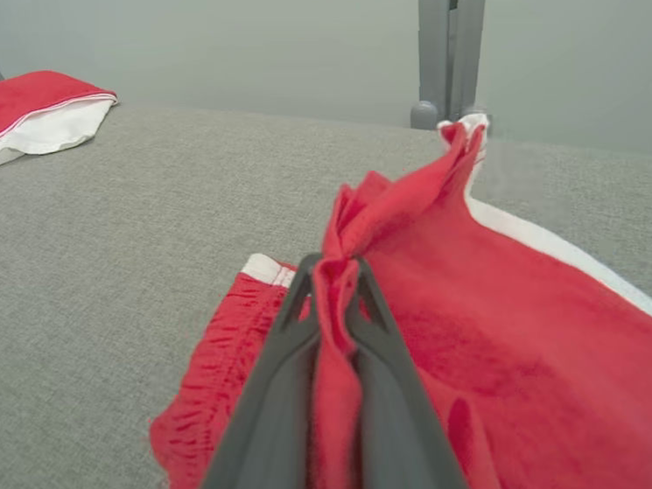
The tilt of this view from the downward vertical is 46°.
